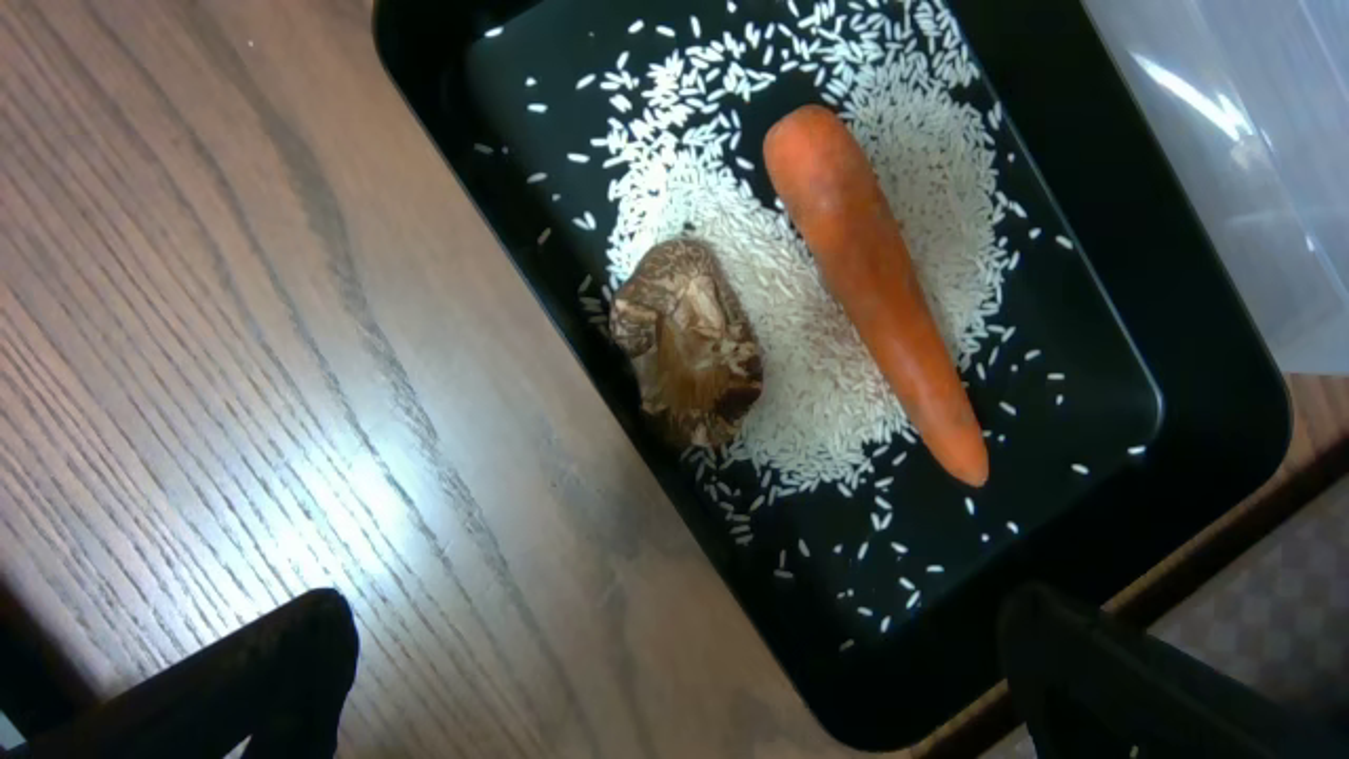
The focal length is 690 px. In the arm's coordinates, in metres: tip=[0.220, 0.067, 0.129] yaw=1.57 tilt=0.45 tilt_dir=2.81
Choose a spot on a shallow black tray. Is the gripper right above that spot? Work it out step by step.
Shallow black tray: at (1103, 523)
Spot straight below the gripper: (612, 463)
Offset right in the picture ≈ 0.177 m
Offset up in the picture ≈ -0.022 m
Picture right, in the arm's axes = (cos(yaw), sin(yaw)) = (cos(1.57), sin(1.57)) = (0.001, 1.000)
Picture up, in the arm's axes = (-sin(yaw), cos(yaw)) = (-1.000, 0.001)
Move = offset right * picture right + offset up * picture up = 0.177 * (0.001, 1.000) + (-0.022) * (-1.000, 0.001) = (0.022, 0.177) m
Target = tip + move = (0.220, 0.067) + (0.022, 0.177) = (0.242, 0.244) m
Distance to move = sqrt(0.022^2 + 0.177^2) = 0.178 m
Lined up (within 0.02 m)? 0.178 >= 0.02, so no
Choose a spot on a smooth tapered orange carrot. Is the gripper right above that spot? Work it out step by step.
Smooth tapered orange carrot: at (823, 176)
Spot straight below the gripper: (612, 463)
Offset right in the picture ≈ 0.062 m
Offset up in the picture ≈ 0.093 m
Picture right, in the arm's axes = (cos(yaw), sin(yaw)) = (cos(1.57), sin(1.57)) = (0.001, 1.000)
Picture up, in the arm's axes = (-sin(yaw), cos(yaw)) = (-1.000, 0.001)
Move = offset right * picture right + offset up * picture up = 0.062 * (0.001, 1.000) + 0.093 * (-1.000, 0.001) = (-0.093, 0.062) m
Target = tip + move = (0.220, 0.067) + (-0.093, 0.062) = (0.127, 0.129) m
Distance to move = sqrt((-0.093)^2 + 0.062^2) = 0.112 m
Lined up (within 0.02 m)? 0.112 >= 0.02, so no
